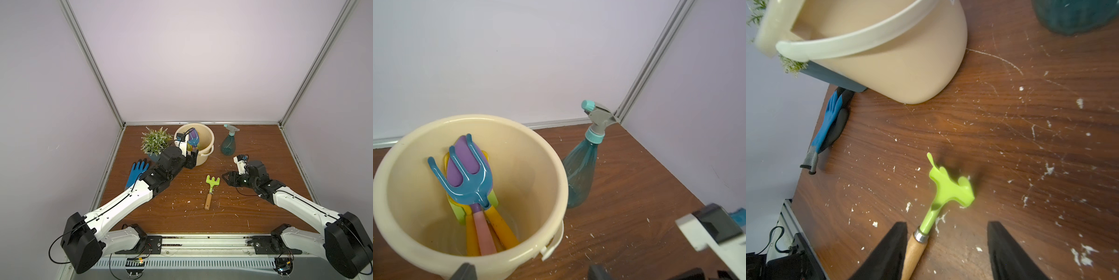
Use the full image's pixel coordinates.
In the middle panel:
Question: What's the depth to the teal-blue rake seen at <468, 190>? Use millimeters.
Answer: 264

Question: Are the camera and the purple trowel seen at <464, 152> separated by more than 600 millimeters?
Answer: Nope

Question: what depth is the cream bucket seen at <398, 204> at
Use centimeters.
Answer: 17.1

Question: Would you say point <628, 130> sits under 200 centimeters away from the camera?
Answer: Yep

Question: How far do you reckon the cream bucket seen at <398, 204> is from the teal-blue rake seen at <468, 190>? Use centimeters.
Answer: 9.9

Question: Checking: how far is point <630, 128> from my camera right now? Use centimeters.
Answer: 83.0

